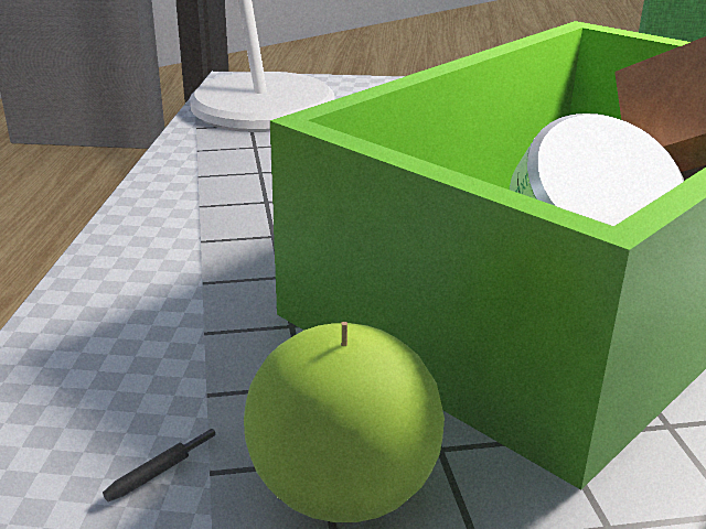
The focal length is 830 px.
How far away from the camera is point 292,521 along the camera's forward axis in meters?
0.350

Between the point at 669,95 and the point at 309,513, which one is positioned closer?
the point at 309,513

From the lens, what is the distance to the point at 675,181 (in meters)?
0.433

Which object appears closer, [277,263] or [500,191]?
[500,191]

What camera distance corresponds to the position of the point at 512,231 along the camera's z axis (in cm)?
34.6

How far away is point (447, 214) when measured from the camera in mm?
368

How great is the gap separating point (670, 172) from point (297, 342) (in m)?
0.223

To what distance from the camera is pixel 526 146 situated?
23.85 inches

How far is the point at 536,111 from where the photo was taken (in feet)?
1.965

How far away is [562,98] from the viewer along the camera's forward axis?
2.031ft

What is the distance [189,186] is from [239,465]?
322mm

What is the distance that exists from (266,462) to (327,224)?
0.475 feet

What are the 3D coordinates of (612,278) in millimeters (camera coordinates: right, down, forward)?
(98, 5, 321)

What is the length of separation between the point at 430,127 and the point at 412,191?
146mm

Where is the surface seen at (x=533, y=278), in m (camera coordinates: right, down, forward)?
(0.074, 0.006, 0.347)

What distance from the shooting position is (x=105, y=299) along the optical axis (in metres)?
0.504

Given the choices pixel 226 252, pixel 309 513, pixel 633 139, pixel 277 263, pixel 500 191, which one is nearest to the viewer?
pixel 309 513
